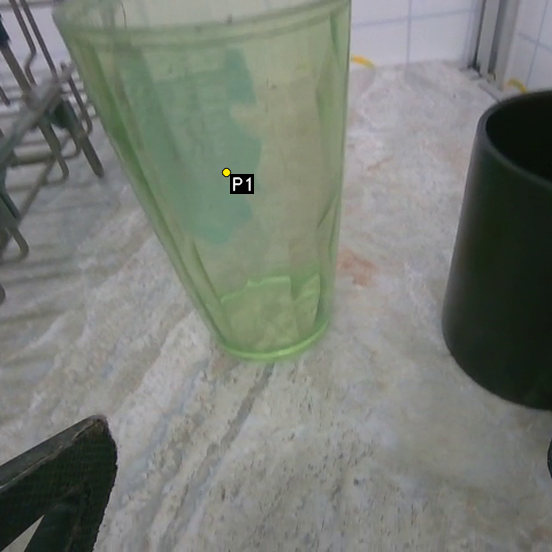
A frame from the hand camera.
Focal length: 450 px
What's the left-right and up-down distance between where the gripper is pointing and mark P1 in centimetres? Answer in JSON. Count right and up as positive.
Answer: {"right_cm": -3.0, "up_cm": 4.3}
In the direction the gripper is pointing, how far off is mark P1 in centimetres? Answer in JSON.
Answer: {"estimate_cm": 5.7}
